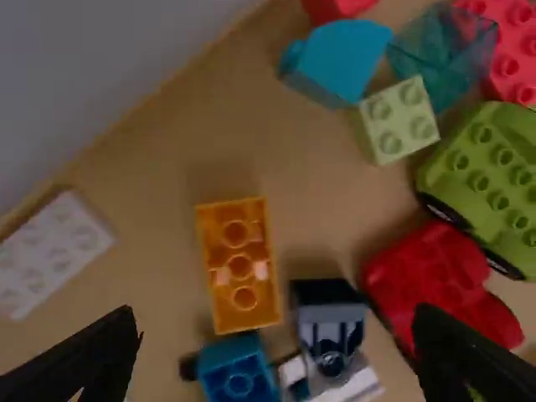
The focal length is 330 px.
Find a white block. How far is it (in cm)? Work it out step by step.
Location: (50, 252)
Edges: (19, 228), (64, 283)
Size in the image = sqrt((64 - 19)^2 + (283 - 228)^2) = 71 px
Real size ≈ 3.3 cm
Distance from the camera = focal length * real size / size in the image = 330 * 3.3 / 71 = 15.3 cm
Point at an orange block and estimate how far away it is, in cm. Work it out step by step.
Location: (240, 264)
Edges: (228, 200), (251, 328)
Size in the image = sqrt((251 - 228)^2 + (328 - 200)^2) = 130 px
Real size ≈ 6.3 cm
Distance from the camera = focal length * real size / size in the image = 330 * 6.3 / 130 = 16.0 cm
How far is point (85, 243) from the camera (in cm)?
15.7
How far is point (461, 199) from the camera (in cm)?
15.5
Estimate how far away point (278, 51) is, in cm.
15.2
